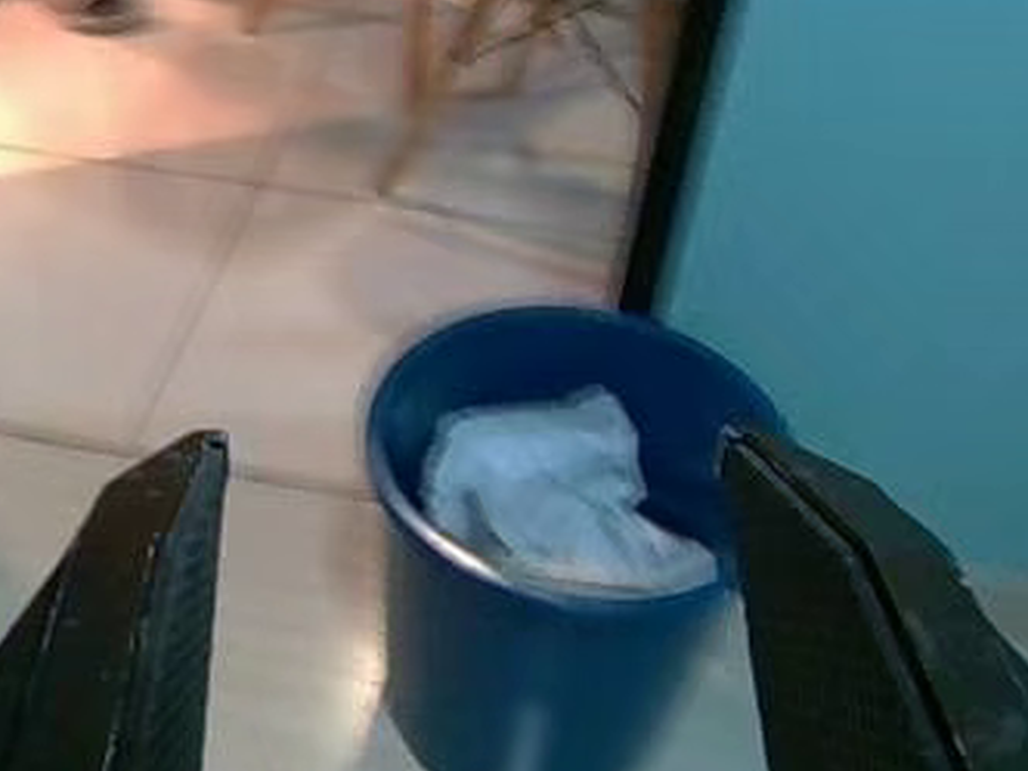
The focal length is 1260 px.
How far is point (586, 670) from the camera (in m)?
0.76
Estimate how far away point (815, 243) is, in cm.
86.4
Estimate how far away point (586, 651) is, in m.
0.75
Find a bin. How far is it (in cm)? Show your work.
Position in the image: (527, 698)
Endpoints: (382, 507), (721, 607)
Apparent size = √((721 − 382)² + (607 − 507)²) = 353 px
Real size ≈ 20.8 cm
Depth = focal length × real size / apparent size = 1260 × 20.8 / 353 = 74.2 cm
